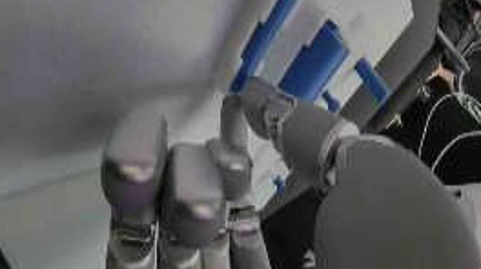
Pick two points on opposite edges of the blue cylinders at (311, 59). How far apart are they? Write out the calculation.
Physical size ≈ 2.3 cm
Edge pixels: (299, 51), (333, 74)
Size in pixels = √((333 − 299)² + (74 − 51)²) = 41 px
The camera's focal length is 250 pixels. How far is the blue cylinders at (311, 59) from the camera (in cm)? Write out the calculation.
Depth = focal length × physical size ÷ size in pixels = 250 × 2.3 ÷ 41 = 14.0 cm
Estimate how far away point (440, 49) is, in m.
1.16
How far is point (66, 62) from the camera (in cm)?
6.1
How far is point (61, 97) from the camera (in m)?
0.07
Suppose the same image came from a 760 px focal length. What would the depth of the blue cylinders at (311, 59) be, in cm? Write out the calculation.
Depth = focal length × physical size ÷ size in pixels = 760 × 2.3 ÷ 41 = 42.6 cm
